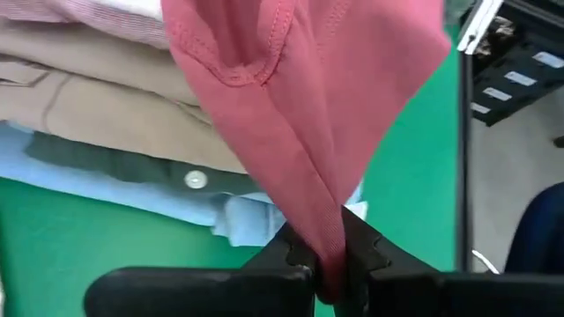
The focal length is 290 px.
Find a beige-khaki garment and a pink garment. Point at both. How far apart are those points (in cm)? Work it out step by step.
Beige-khaki garment: at (99, 113), depth ≈ 14.8 cm
Pink garment: at (306, 70), depth ≈ 6.9 cm
Gap in the image plane ≈ 10.2 cm
Depth gap = 14.8 - 6.9 = 7.9 cm
Straight-line distance = √(gap in the image plane² + depth gap²) = √(10.2² + 7.9²) = 12.9 cm
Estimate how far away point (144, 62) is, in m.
0.150
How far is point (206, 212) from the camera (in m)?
0.189
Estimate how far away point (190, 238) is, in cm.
20.0
